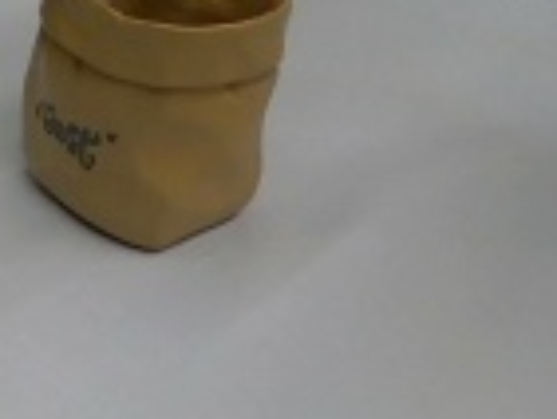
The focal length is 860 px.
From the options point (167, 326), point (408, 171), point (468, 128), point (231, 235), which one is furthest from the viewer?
point (468, 128)

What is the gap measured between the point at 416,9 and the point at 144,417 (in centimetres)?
37.2

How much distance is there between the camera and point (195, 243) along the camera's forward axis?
0.290 meters

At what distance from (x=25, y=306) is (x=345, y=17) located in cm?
30.8

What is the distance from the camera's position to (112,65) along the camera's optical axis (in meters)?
0.247

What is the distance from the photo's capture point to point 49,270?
0.262 m

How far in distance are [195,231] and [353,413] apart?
84mm

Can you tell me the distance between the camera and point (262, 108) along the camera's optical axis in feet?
0.922

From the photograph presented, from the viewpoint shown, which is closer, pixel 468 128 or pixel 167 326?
pixel 167 326

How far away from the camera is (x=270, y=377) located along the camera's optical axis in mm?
244

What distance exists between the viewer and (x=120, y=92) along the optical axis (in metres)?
0.250

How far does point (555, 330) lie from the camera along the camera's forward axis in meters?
0.291

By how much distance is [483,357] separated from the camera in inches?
10.69

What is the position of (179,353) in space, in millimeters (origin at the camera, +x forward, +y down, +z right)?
(243, 41, -29)

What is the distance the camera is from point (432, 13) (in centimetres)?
53.1

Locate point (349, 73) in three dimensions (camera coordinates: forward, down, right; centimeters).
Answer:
(43.8, -6.6, 3.3)

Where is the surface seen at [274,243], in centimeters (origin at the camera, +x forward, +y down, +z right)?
(30.0, 1.2, -0.2)

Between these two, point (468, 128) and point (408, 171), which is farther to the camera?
point (468, 128)

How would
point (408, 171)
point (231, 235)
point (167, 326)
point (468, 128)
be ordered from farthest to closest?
point (468, 128), point (408, 171), point (231, 235), point (167, 326)

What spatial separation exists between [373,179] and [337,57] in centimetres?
11.9

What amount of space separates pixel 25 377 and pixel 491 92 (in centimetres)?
29.8

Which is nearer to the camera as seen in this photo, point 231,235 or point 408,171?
point 231,235

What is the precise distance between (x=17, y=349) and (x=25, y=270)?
3.6 centimetres
